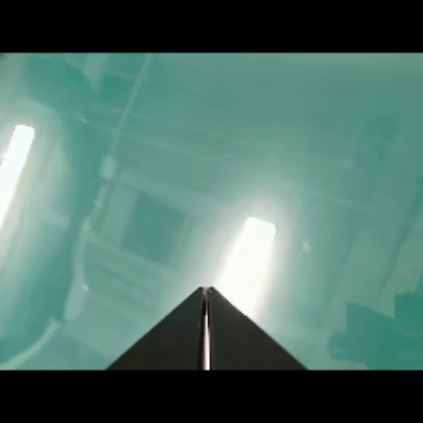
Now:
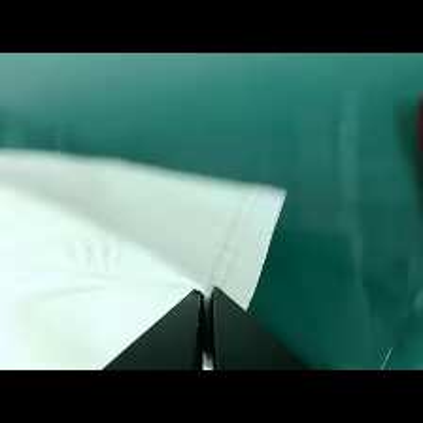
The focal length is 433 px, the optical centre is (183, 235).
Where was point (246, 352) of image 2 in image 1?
on the gripper
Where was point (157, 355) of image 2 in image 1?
on the gripper
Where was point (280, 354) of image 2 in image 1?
on the gripper
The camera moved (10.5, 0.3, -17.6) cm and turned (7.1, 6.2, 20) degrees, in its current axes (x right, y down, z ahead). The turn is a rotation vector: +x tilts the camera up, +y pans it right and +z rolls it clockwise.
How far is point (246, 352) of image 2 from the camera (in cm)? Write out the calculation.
Same point in image 1: it moves with the camera, so can't triangulate
Depth ≈ 11.5 cm
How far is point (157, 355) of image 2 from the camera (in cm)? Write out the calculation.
Same point in image 1: it moves with the camera, so can't triangulate
Depth ≈ 11.0 cm
